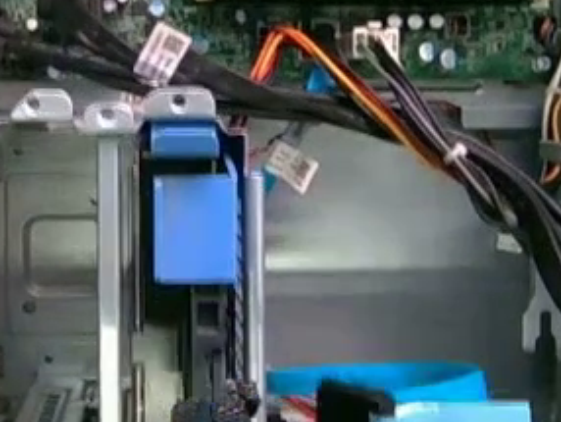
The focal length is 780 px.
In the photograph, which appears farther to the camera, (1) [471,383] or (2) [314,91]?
(2) [314,91]

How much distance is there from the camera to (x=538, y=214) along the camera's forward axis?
0.903ft

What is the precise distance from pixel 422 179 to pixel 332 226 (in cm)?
4.6

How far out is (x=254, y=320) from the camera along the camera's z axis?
0.209 metres

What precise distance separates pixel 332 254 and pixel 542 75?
4.72 inches

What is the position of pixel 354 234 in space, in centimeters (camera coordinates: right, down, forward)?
(3.2, 1.0, 36.4)

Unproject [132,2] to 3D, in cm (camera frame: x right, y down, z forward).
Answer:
(-6.3, -8.8, 31.8)

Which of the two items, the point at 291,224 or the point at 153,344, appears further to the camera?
the point at 291,224

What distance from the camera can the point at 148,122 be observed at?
0.629 feet

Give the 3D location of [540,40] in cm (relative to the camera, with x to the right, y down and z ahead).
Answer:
(10.9, -7.3, 34.3)

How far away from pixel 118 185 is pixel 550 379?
25.6 cm

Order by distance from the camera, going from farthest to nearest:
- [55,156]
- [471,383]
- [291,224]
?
[291,224] > [55,156] > [471,383]

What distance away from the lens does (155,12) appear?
0.314 m

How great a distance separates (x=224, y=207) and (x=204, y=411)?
0.051 meters

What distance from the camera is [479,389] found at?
0.621 ft

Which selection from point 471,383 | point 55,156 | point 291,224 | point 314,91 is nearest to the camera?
point 471,383

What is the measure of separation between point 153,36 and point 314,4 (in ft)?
0.323

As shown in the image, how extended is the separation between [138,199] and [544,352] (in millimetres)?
245

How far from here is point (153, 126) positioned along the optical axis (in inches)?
7.47

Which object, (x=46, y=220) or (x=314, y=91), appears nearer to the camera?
(x=314, y=91)

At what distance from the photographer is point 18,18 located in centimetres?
31.0

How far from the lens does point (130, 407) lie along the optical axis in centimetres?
20.1

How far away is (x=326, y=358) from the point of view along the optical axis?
1.204 feet
